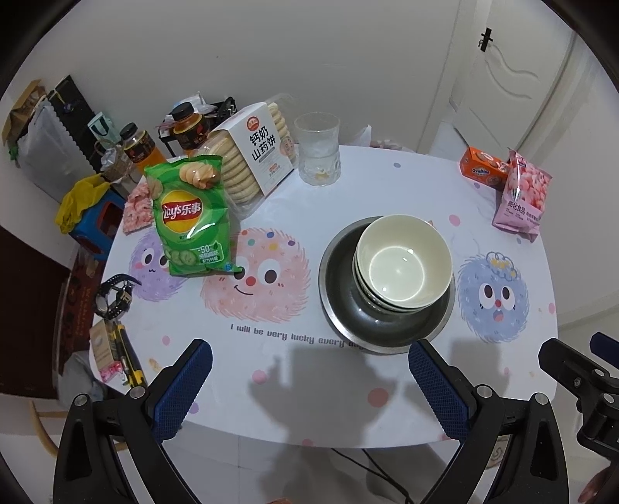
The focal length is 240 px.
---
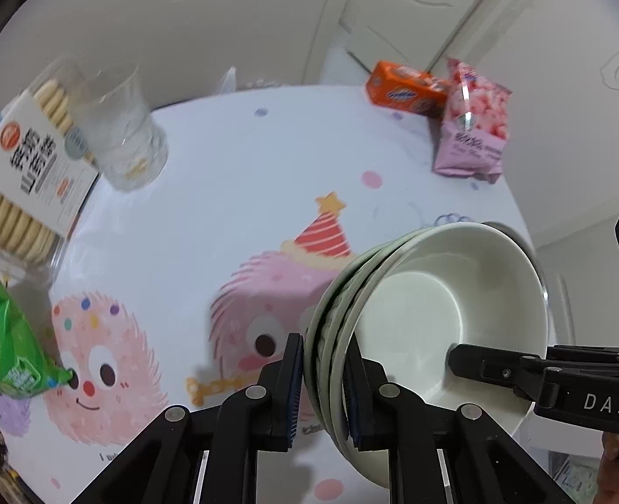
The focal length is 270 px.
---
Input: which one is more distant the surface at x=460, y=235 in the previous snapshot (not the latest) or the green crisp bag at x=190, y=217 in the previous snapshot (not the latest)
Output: the surface at x=460, y=235 in the previous snapshot (not the latest)
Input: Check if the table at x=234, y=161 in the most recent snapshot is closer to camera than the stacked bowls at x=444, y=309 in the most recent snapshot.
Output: no
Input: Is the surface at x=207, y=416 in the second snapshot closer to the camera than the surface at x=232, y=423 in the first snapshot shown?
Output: yes
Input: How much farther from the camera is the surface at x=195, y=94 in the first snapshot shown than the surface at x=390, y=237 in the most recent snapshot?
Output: 46.0 cm
